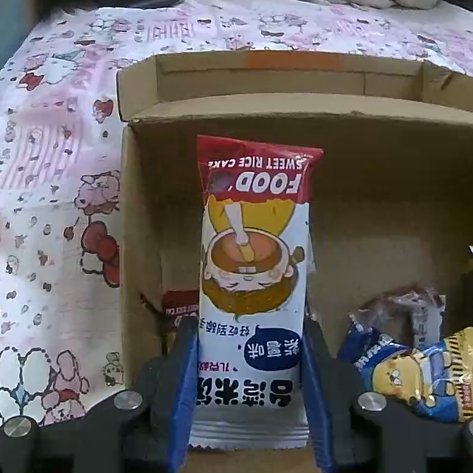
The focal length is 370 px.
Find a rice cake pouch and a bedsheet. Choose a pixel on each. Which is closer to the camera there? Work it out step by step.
Rice cake pouch: pixel (253, 185), depth ≈ 11.5 cm
Bedsheet: pixel (22, 319), depth ≈ 24.9 cm
Comparison: 11.5 < 24.9
Closer to the camera: rice cake pouch
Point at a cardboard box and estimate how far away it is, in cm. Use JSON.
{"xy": [432, 164], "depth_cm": 24.3}
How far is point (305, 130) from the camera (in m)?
0.199
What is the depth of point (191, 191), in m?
0.245
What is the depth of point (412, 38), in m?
0.610
